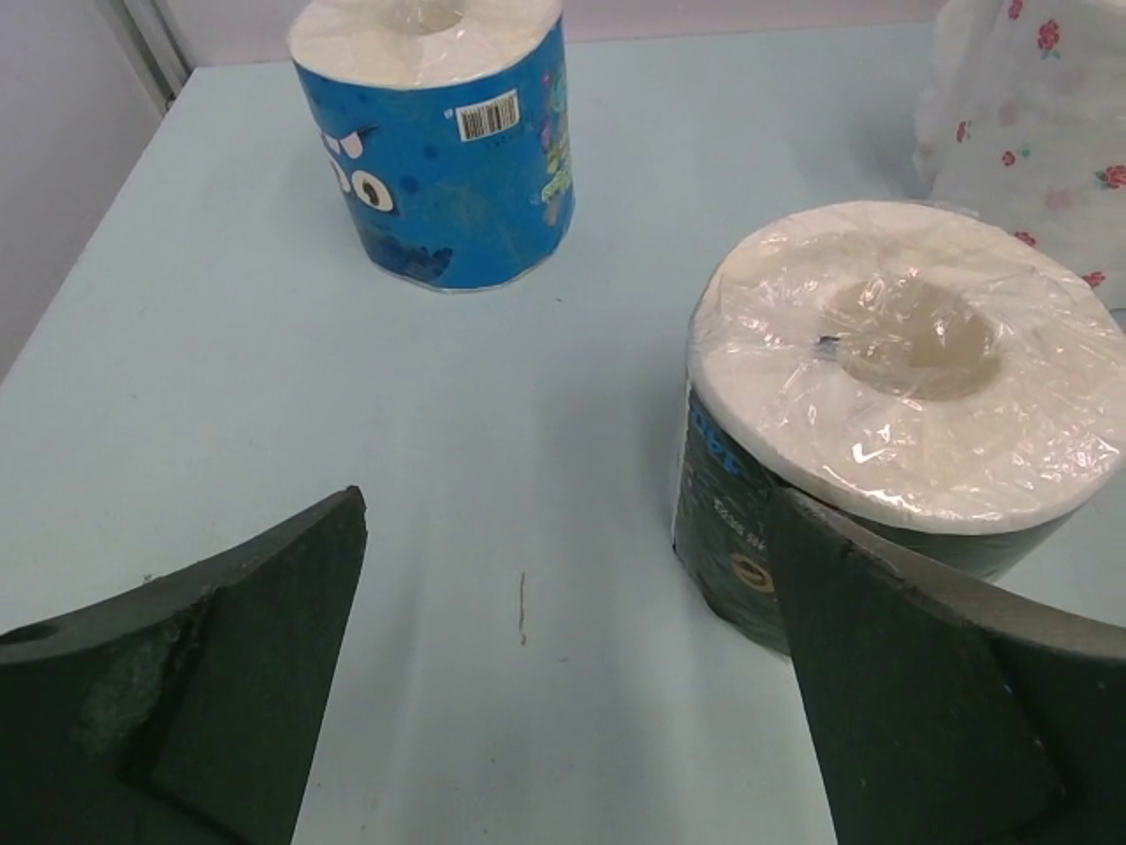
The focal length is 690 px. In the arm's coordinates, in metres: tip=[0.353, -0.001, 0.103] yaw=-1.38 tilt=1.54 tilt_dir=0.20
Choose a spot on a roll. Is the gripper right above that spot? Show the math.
Roll: pixel (435, 95)
Where the gripper would land: (584, 652)
Gap right in the image ≈ -0.044 m
Gap up in the image ≈ 0.166 m
Image right, in the arm's axes = (cos(yaw), sin(yaw)) = (cos(-1.38), sin(-1.38)) = (0.190, -0.982)
Image up, in the arm's axes = (-sin(yaw), cos(yaw)) = (0.982, 0.190)
Move = gap right × image right + gap up × image up = -0.044 × (0.190, -0.982) + 0.166 × (0.982, 0.190) = (0.155, 0.075) m
Target = tip + move = (0.353, -0.001) + (0.155, 0.075) = (0.508, 0.074) m
Length of the move = √(0.155² + 0.075²) = 0.172 m
Lined up (within 0.02 m)? 0.172 ≥ 0.02, so no
